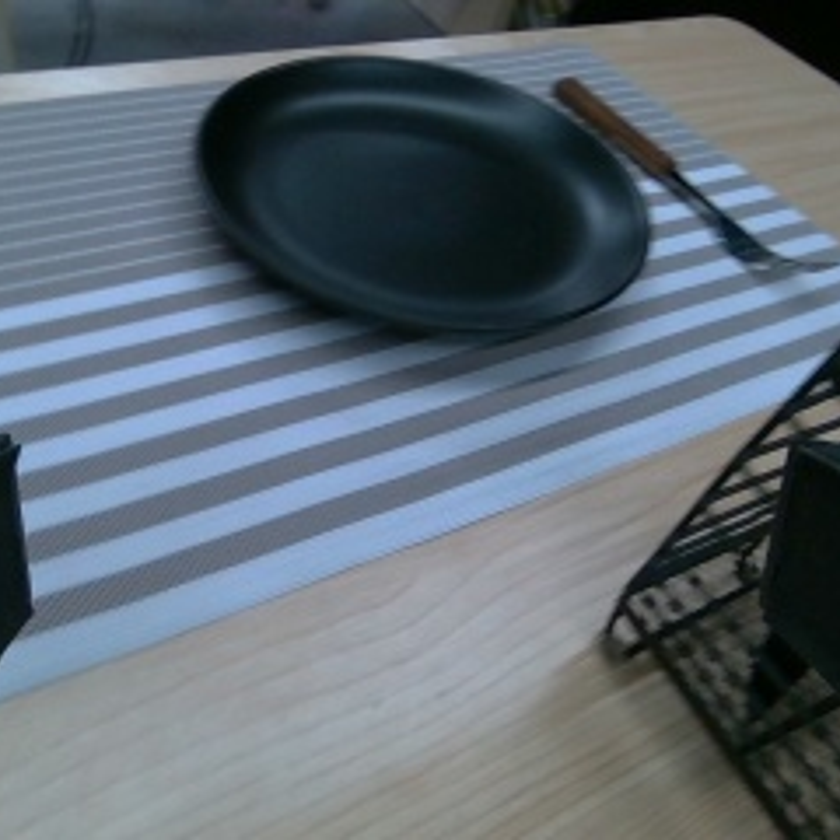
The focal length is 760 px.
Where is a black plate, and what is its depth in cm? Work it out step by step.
Position in the image: (411, 190)
Opposite edges: (199, 132), (640, 258)
Size in pixels = √((640 - 199)² + (258 - 132)²) = 459 px
Real size ≈ 20.4 cm
Depth = focal length × real size / size in pixels = 760 × 20.4 / 459 = 33.8 cm
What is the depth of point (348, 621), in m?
0.233
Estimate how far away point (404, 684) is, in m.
0.223
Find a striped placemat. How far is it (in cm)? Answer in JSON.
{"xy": [260, 439], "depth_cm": 27.2}
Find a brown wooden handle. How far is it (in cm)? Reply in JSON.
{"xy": [568, 89], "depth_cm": 46.0}
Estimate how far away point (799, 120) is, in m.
0.494
